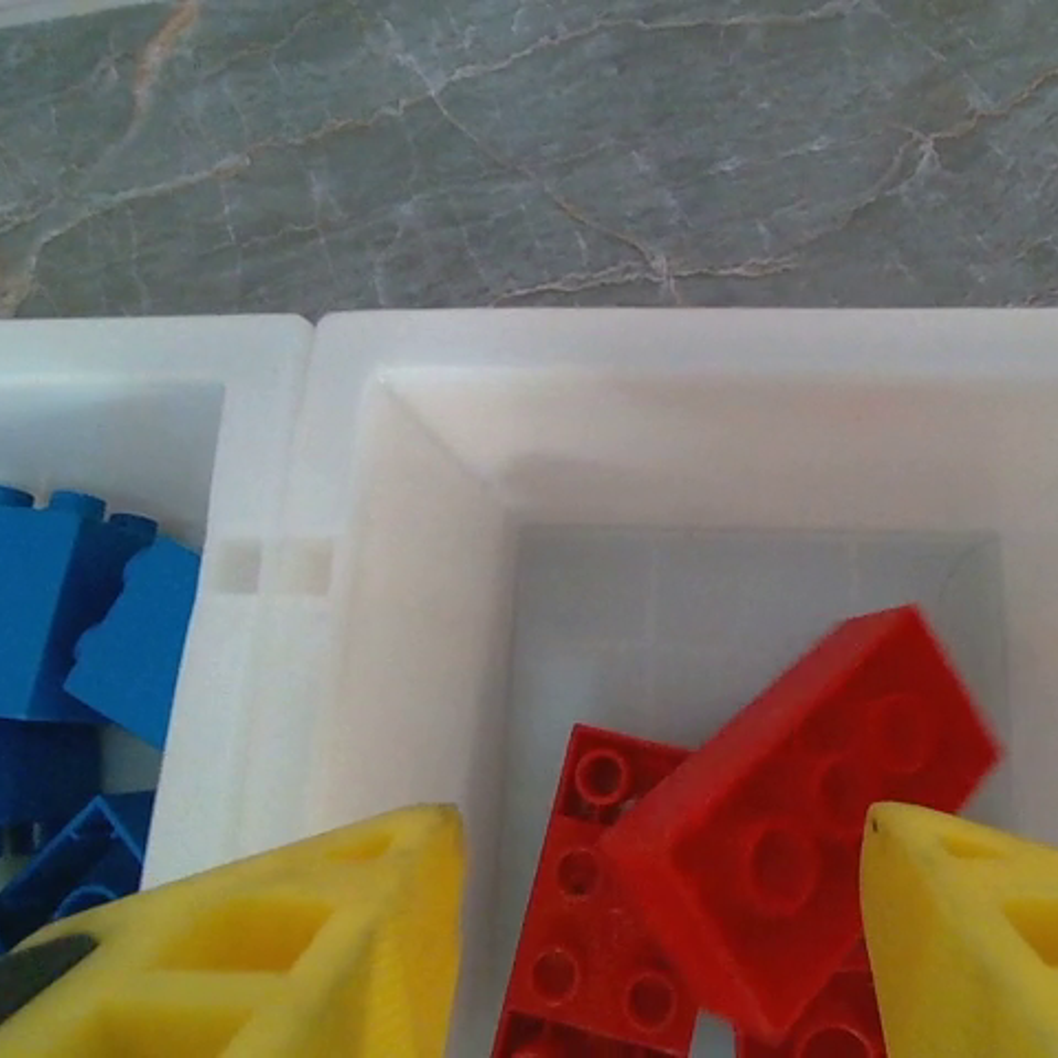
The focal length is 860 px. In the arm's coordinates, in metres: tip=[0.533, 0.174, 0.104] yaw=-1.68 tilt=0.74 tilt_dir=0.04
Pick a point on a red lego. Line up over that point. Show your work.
Red lego: at (732, 860)
Where the gripper would land: (681, 834)
Gap right in the image ≈ 0.006 m
Gap up in the image ≈ -0.003 m
Image right, in the arm's axes = (cos(yaw), sin(yaw)) = (cos(-1.68), sin(-1.68)) = (-0.109, -0.994)
Image up, in the arm's axes = (-sin(yaw), cos(yaw)) = (0.994, -0.109)
Move = gap right * image right + gap up * image up = 0.006 * (-0.109, -0.994) + (-0.003) * (0.994, -0.109) = (-0.004, -0.006) m
Target = tip + move = (0.533, 0.174) + (-0.004, -0.006) = (0.529, 0.168) m
Length of the move = sqrt((-0.004)^2 + (-0.006)^2) = 0.007 m
Lined up to begin with (within 0.02 m)? 0.007 < 0.02, so yes
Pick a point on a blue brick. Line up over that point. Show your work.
Blue brick: at (31, 574)
Where the gripper would land: (681, 834)
Gap right in the image ≈ -0.123 m
Gap up in the image ≈ 0.042 m
Image right, in the arm's axes = (cos(yaw), sin(yaw)) = (cos(-1.68), sin(-1.68)) = (-0.109, -0.994)
Image up, in the arm's axes = (-sin(yaw), cos(yaw)) = (0.994, -0.109)
Move = gap right * image right + gap up * image up = -0.123 * (-0.109, -0.994) + 0.042 * (0.994, -0.109) = (0.055, 0.118) m
Target = tip + move = (0.533, 0.174) + (0.055, 0.118) = (0.588, 0.292) m
Length of the move = sqrt(0.055^2 + 0.118^2) = 0.130 m
Lined up to begin with (within 0.02 m)? 0.130 >= 0.02, so no
